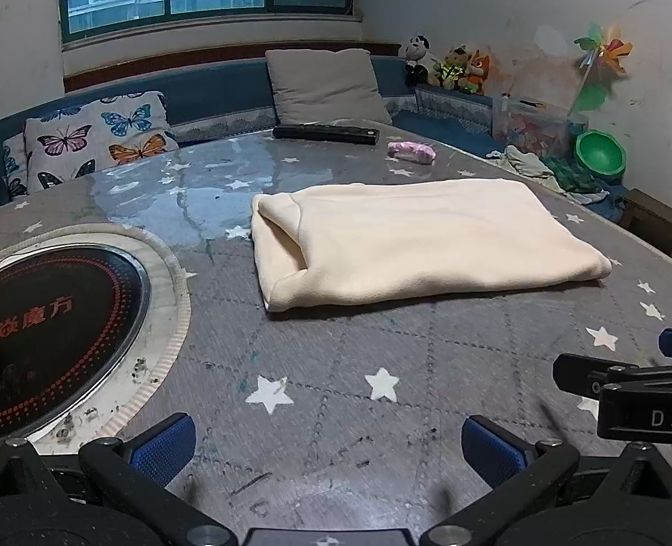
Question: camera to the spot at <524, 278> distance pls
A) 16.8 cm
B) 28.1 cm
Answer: B)

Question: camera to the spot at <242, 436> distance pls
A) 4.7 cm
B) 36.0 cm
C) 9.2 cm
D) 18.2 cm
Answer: D)

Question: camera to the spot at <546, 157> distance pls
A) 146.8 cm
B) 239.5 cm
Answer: A)

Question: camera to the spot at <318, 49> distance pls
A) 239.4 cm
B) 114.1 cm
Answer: A)

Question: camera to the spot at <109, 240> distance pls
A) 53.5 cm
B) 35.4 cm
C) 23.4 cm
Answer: B)

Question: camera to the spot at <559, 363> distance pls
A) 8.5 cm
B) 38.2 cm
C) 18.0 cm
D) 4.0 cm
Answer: C)

